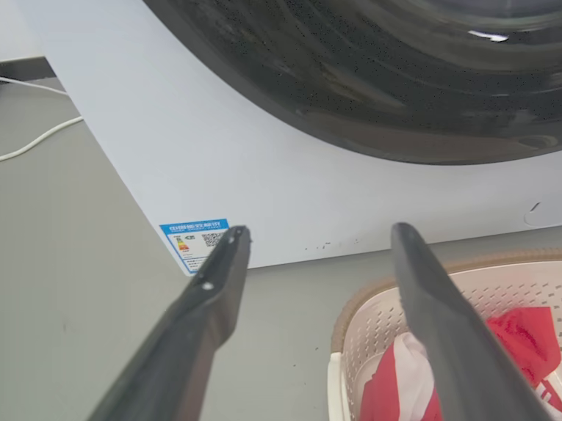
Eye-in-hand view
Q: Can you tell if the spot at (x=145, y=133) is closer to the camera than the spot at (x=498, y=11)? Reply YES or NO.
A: NO
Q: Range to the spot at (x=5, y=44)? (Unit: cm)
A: 86.4
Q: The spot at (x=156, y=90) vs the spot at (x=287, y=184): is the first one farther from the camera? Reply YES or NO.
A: NO
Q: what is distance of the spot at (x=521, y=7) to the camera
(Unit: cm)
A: 22.9
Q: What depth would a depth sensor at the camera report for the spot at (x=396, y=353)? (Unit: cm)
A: 34.7
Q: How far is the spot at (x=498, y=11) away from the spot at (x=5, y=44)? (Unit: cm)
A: 102.0
